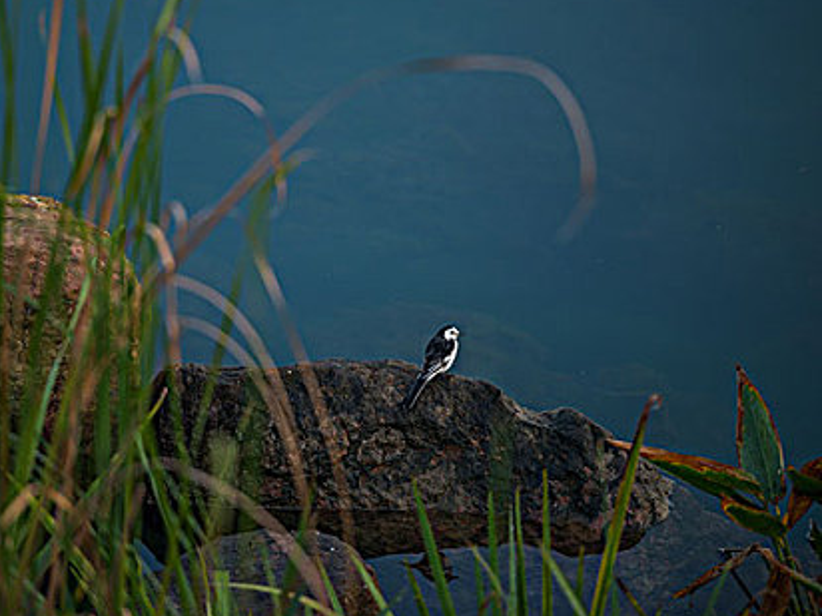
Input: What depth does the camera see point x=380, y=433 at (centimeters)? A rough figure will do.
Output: 243 centimeters
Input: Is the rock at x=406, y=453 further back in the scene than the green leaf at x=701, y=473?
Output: yes
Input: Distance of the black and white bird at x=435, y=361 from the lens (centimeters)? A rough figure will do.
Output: 244 centimeters
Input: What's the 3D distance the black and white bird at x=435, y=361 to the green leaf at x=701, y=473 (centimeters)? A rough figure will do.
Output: 86 centimeters
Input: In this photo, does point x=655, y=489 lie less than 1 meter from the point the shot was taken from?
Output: no
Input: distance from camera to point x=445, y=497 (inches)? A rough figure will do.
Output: 94 inches
